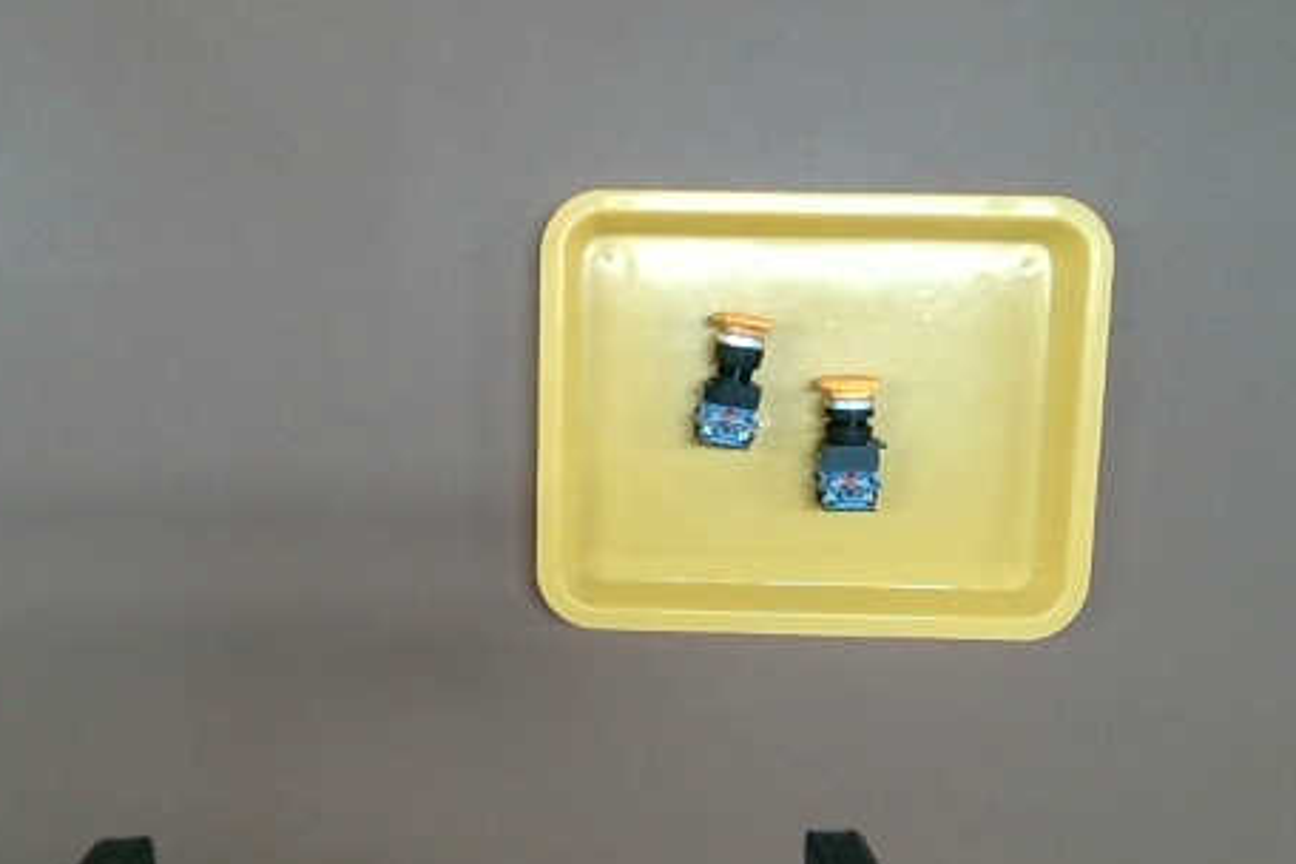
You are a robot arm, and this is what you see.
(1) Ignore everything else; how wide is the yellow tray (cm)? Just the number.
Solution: 33.3
